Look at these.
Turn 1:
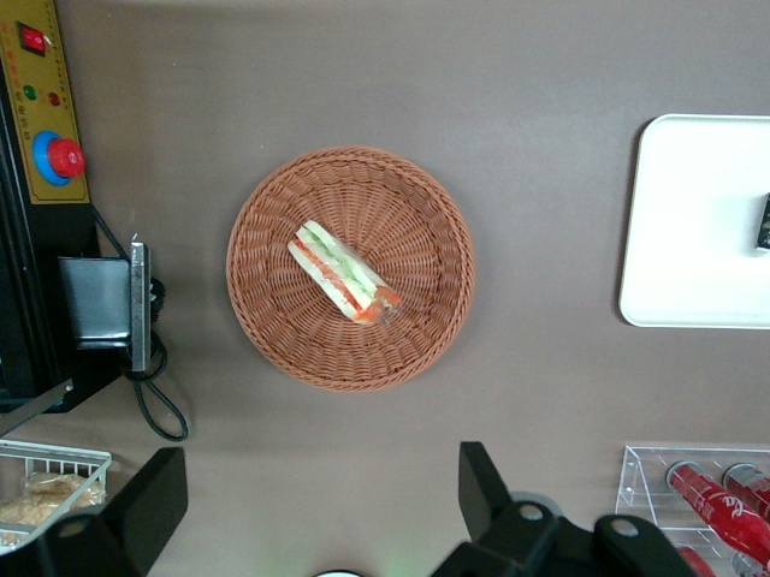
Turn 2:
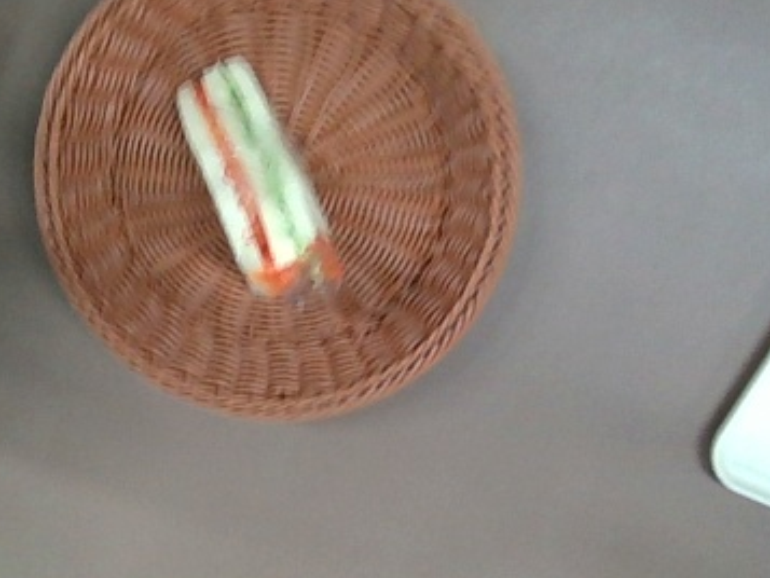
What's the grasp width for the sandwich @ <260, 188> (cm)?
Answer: About 5.2 cm.
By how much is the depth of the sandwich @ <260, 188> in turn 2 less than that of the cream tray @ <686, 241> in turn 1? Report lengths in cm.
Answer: 13.4 cm.
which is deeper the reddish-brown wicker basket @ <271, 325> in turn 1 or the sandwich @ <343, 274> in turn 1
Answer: The reddish-brown wicker basket.
